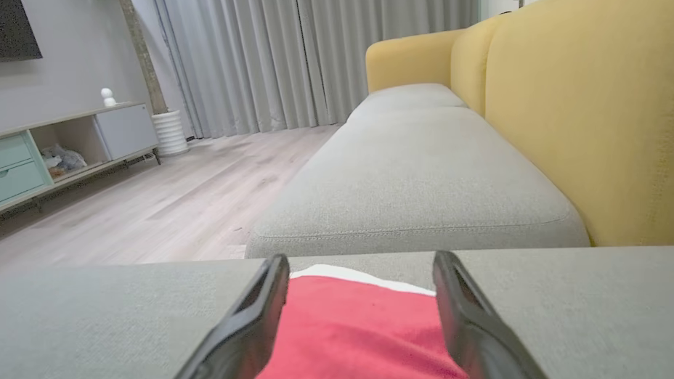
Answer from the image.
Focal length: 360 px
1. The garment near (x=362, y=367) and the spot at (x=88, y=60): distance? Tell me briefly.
Somewhere around 3.472 meters.
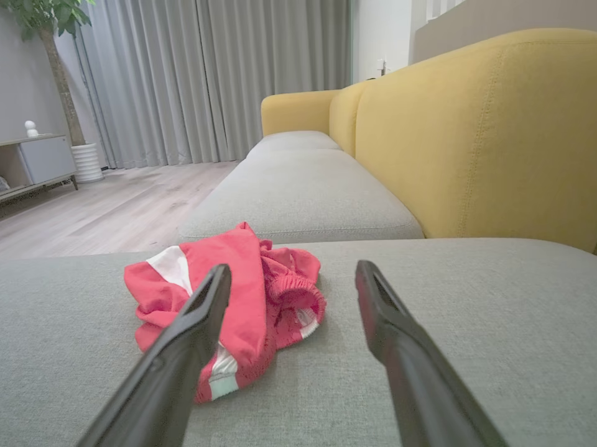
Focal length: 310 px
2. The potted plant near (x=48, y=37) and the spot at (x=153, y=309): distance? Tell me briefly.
Somewhere around 3.619 meters.
